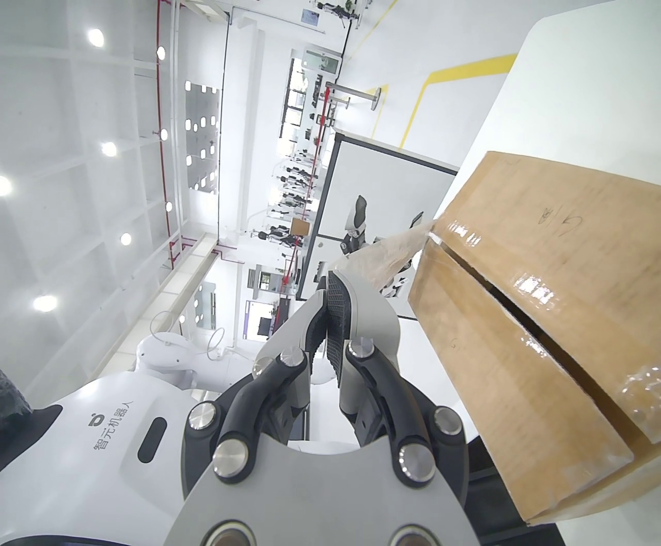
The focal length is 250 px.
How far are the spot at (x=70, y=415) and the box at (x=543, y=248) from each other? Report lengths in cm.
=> 61.0 cm.
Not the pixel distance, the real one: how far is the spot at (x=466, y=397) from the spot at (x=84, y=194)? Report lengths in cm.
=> 517.1 cm.
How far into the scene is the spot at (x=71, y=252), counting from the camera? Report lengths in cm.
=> 349.6 cm.
